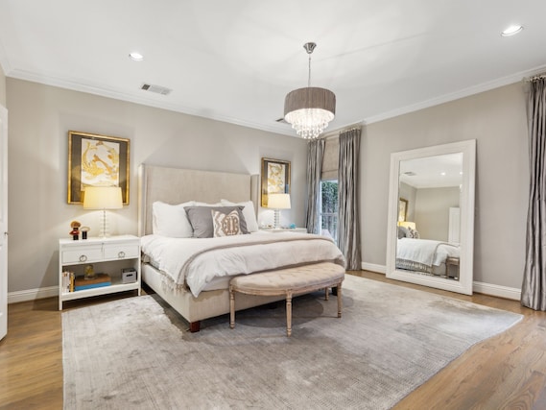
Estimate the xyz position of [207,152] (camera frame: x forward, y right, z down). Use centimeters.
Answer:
(472, -110, -88)

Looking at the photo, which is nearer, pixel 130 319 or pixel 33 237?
pixel 130 319

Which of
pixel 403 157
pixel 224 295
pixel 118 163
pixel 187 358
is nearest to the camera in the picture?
pixel 187 358

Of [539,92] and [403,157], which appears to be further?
[403,157]

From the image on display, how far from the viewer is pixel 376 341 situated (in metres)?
2.41

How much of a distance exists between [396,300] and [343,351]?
1.60 m

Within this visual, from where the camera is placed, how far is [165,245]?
120 inches

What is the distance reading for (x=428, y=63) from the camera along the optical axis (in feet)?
10.5

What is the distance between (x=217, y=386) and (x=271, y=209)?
3.98m

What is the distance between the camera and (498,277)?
3712 mm

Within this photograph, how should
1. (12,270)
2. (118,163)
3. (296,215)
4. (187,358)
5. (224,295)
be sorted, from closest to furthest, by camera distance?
(187,358) → (224,295) → (12,270) → (118,163) → (296,215)

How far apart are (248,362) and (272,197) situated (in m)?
3.38

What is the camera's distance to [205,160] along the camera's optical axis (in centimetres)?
471

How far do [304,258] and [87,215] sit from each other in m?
2.81

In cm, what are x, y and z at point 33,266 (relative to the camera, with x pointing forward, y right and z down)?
(323, -282, 72)

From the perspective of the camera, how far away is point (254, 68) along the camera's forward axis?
127 inches

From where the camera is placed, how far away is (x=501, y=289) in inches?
145

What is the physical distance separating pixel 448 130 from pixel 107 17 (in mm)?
4314

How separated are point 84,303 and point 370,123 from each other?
503 cm

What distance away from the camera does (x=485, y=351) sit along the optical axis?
2294 mm

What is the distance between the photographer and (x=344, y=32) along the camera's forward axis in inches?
101

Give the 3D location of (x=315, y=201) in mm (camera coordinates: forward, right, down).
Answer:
(5902, 854, -79)

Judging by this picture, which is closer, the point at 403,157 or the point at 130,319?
the point at 130,319
